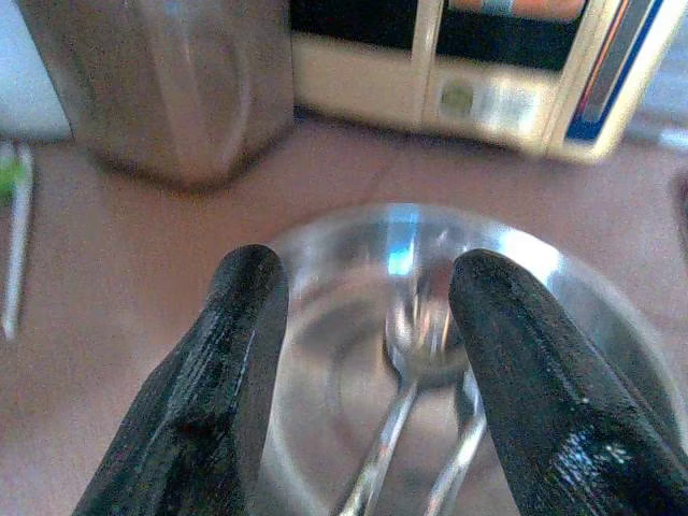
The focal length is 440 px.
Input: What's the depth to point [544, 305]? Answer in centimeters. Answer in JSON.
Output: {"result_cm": 7.4}
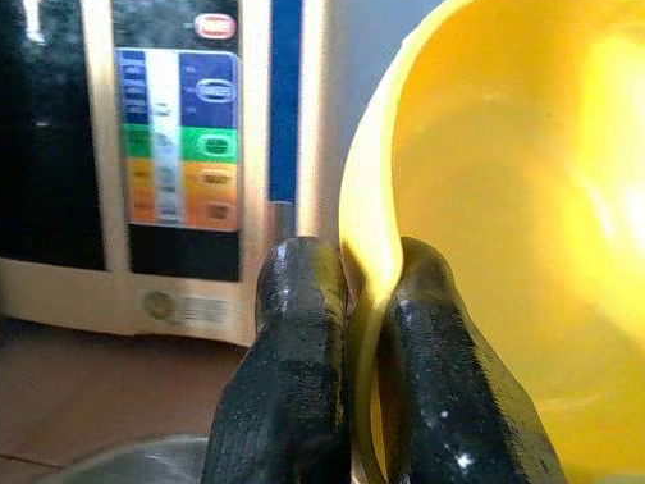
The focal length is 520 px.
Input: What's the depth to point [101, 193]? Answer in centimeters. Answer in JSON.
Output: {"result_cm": 31.1}
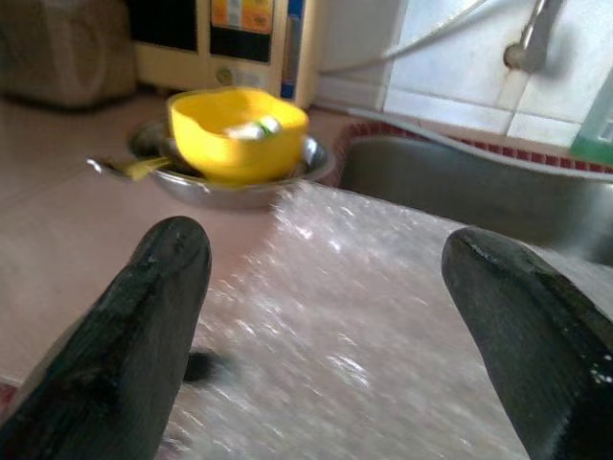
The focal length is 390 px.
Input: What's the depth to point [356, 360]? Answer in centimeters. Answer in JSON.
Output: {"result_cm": 16.2}
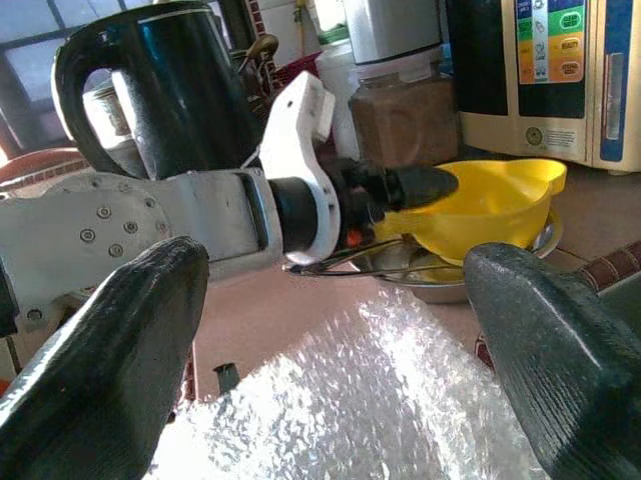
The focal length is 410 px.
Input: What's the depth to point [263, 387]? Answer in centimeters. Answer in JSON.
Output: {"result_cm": 22.8}
